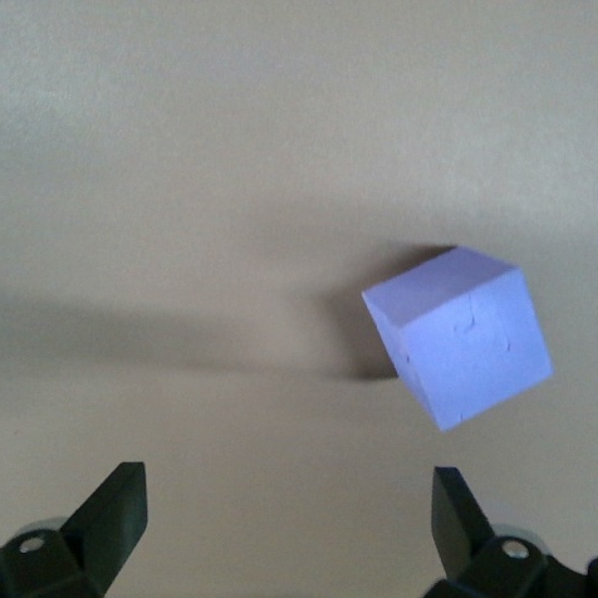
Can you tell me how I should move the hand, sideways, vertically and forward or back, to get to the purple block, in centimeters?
right by 6.9, up by 5.2, forward by 5.3
